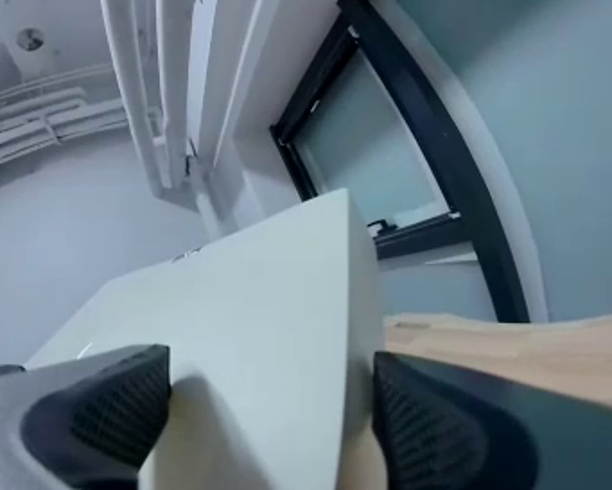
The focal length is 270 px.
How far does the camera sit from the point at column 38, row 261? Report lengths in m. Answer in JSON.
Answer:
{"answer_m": 1.73}
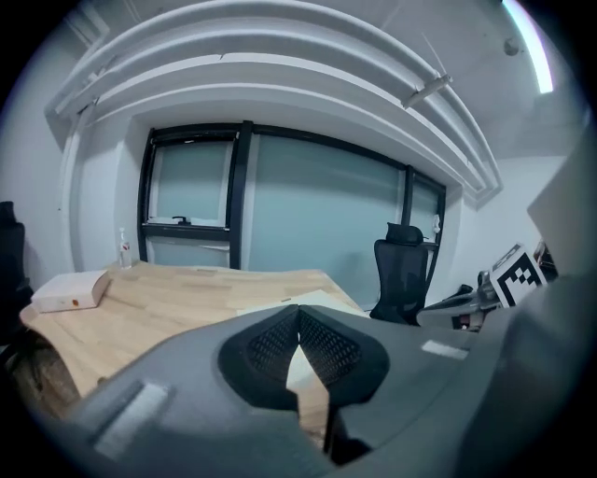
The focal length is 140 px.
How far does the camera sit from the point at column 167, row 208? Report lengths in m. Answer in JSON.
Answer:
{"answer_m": 0.96}
